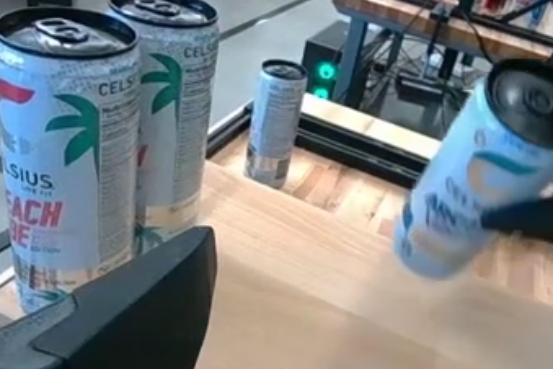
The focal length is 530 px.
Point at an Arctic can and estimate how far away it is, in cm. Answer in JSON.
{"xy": [522, 129], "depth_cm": 24.2}
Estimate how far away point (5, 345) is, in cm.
6.1
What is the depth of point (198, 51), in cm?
26.8
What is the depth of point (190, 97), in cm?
27.7
